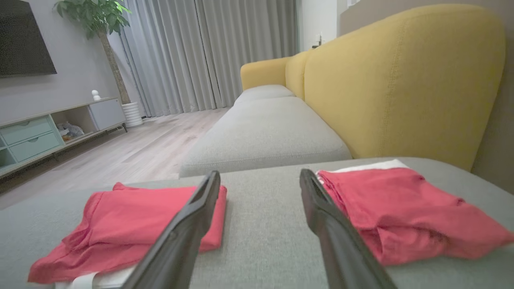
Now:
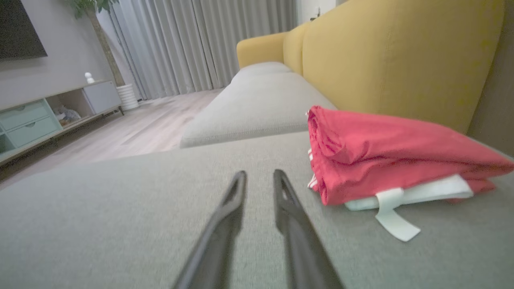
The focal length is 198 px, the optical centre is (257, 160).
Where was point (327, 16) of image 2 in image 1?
[328, 46]
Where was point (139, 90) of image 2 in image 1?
[144, 107]
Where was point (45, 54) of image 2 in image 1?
[54, 72]
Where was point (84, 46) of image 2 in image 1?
[93, 65]
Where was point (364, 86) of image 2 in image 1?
[367, 118]
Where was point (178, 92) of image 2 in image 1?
[182, 110]
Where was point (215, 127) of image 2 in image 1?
[216, 154]
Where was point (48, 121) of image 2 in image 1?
[51, 136]
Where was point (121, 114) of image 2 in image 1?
[124, 130]
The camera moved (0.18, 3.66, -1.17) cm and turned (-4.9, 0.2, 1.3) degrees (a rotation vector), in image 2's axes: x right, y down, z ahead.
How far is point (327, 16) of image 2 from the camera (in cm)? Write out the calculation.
Same point in image 1: (328, 46)
Lens distortion: small
With the camera's turn undone = (328, 46) rotated by (4.9, -0.2, -1.3) degrees = (328, 21)
Shift in y = 21 - 16 = 5 px, too small to triangulate
Depth ~ 92.7 cm
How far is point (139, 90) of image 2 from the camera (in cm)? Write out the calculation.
Same point in image 1: (144, 107)
Lens distortion: small
With the camera's turn undone = (144, 107) rotated by (4.9, -0.2, -1.3) degrees = (139, 91)
Shift in y = 91 - 90 = 1 px, too small to triangulate
Depth ~ 361.0 cm
